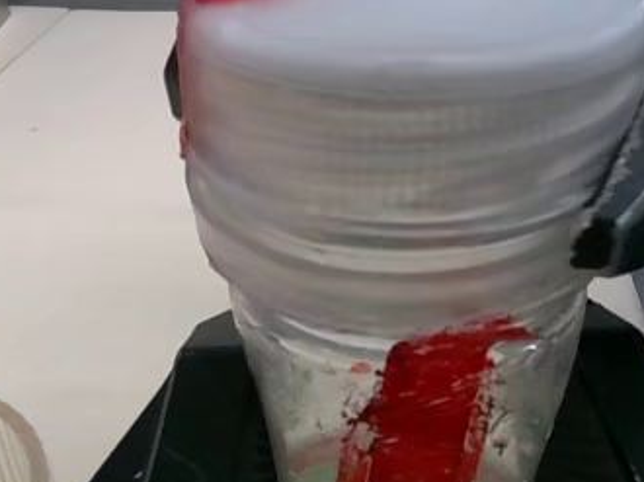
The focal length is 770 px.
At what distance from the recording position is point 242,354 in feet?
0.239

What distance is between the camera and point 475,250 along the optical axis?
0.174 feet

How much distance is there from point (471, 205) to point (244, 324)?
24mm

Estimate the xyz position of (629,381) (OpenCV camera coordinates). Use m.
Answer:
(0.027, 0.012, 0.066)

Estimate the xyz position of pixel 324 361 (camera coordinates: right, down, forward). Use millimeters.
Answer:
(0, 9, 60)

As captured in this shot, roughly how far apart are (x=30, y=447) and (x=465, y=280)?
13.4cm

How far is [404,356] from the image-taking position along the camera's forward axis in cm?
5.8

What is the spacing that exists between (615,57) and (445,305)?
2.1 cm

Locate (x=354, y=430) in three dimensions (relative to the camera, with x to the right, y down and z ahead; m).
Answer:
(0.003, 0.016, 0.063)

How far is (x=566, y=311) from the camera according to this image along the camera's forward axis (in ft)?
0.197

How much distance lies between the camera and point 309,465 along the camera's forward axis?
0.069 m

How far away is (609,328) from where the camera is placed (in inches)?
2.84

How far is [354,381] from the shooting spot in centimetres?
6.0

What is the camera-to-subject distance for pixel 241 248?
2.29 inches

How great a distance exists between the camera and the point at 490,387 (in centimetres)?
6.0

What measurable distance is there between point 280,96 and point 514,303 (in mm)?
23
